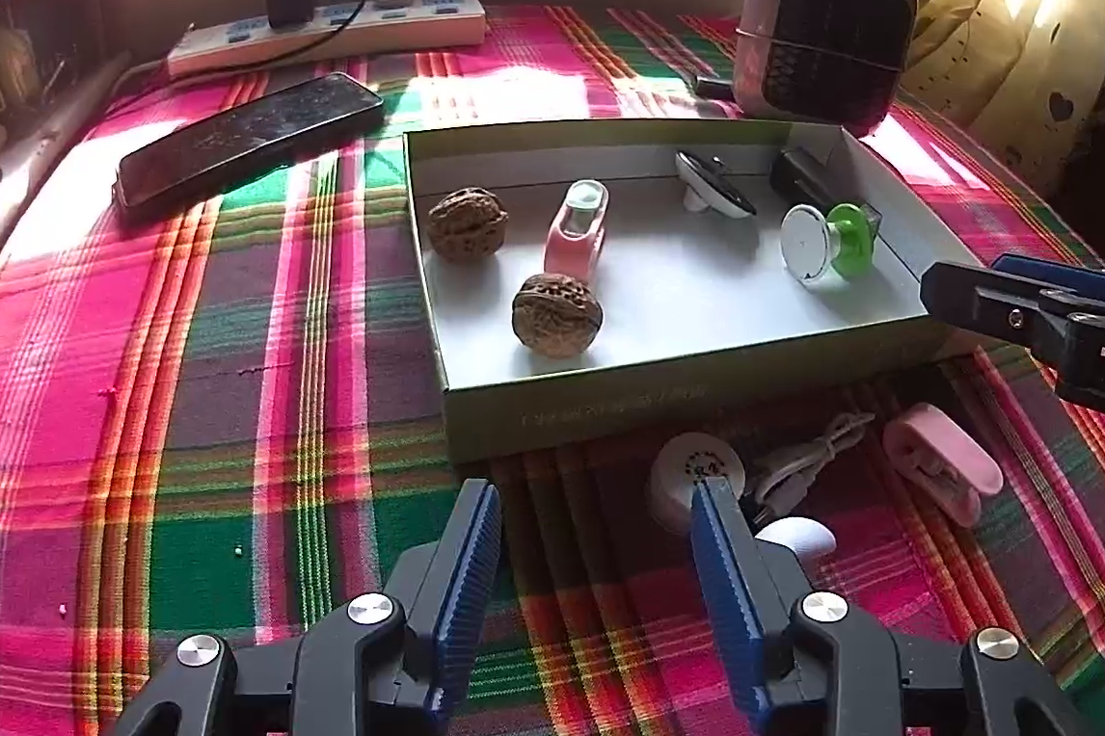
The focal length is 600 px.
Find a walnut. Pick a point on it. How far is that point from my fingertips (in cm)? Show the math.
Where the fingertips would meet: pixel (591, 498), depth ~ 13.1 cm
Walnut: pixel (557, 318), depth ~ 19.2 cm
Ahead = object depth - fingertip depth = 19.2 - 13.1 = 6.1 cm
Right of the fingertips ~ -1.1 cm
Down from the fingertips ~ -4.3 cm
Distance = sqrt(ahead**2 + right**2 + down**2) = sqrt(6.1**2 + (-1.1)**2 + (-4.3)**2) = 7.5 cm
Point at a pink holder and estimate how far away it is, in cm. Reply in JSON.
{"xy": [928, 444], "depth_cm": 18.7}
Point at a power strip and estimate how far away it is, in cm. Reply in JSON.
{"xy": [440, 17], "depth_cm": 39.0}
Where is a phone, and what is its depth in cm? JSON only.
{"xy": [231, 148], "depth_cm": 26.4}
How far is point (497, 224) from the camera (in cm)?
22.5
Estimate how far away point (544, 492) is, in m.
0.17
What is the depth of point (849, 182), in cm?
31.0
